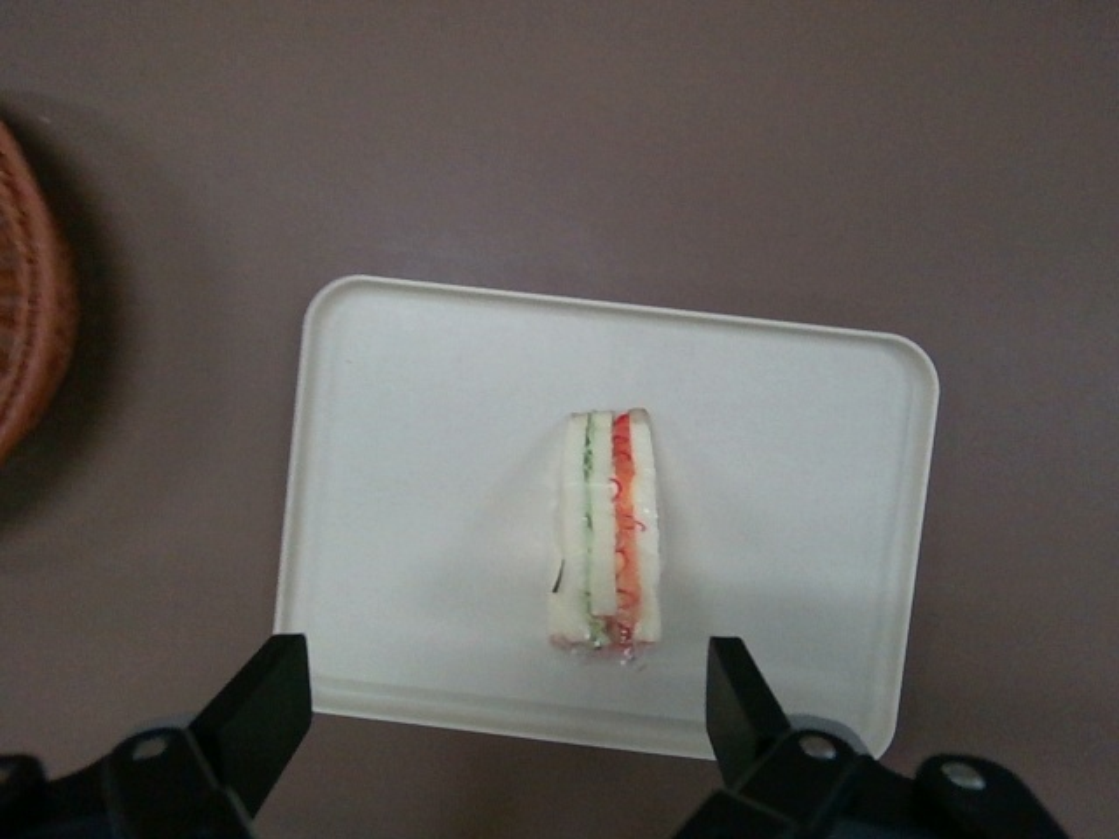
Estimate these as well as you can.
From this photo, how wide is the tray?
26.9 centimeters
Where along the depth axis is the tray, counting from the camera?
41.2 centimeters
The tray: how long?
38.5 centimeters
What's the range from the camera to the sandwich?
34.9 centimeters
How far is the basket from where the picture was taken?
38.9 centimeters
